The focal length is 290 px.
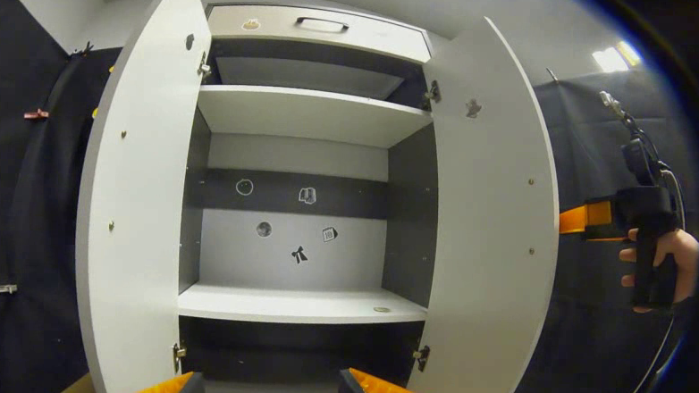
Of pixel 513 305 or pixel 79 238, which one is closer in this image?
pixel 79 238

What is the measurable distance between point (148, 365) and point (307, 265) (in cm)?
52.2

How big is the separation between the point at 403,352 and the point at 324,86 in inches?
31.43

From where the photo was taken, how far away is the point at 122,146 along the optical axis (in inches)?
8.15

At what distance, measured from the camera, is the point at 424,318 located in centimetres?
50.2

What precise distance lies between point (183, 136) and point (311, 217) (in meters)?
0.437

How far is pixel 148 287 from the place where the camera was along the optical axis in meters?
0.269

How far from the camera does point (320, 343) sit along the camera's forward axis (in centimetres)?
67.5

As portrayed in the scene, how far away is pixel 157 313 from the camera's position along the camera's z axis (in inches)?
11.34

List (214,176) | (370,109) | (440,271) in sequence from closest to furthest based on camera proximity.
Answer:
1. (440,271)
2. (370,109)
3. (214,176)

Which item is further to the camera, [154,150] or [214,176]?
[214,176]

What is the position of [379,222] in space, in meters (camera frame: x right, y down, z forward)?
(0.088, 0.083, 0.821)

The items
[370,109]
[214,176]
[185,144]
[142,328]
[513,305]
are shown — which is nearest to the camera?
[142,328]

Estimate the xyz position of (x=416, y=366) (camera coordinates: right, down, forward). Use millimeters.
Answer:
(158, 365, 467)

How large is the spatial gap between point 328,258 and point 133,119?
629 millimetres

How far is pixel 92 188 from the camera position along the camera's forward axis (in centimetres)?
16.1

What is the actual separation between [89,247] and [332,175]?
0.672 meters

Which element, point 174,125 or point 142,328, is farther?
point 174,125

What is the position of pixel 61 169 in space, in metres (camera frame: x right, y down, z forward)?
(-0.898, -0.161, 0.571)

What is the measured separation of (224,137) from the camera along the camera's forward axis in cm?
72.3

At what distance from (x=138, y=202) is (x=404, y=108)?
54.6cm

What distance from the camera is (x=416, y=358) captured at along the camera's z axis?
471mm

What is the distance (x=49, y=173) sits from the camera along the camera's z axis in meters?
0.539
